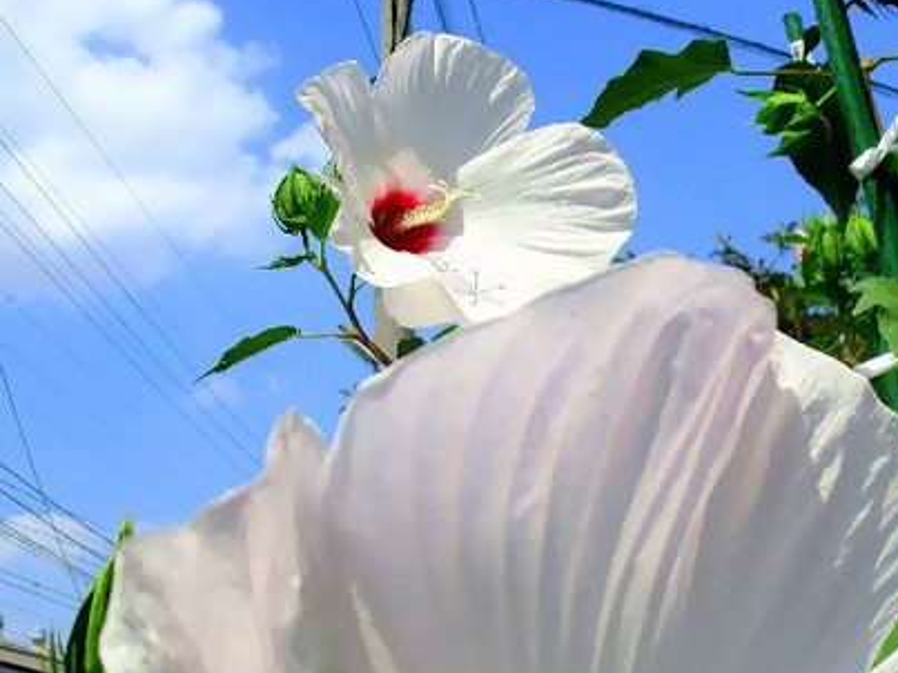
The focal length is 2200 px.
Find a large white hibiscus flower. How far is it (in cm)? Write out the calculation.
Location: (464, 181)
Opposite edges: (304, 88), (602, 266)
Size in the image = √((602 − 304)² + (266 − 88)²) = 347 px
Actual size ≈ 16.1 cm
Depth = focal length × actual size ÷ size in the image = 2200 × 16.1 ÷ 347 = 102.1 cm
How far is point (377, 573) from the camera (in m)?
0.604
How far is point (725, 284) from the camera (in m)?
0.624
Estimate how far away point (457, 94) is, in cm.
104.2
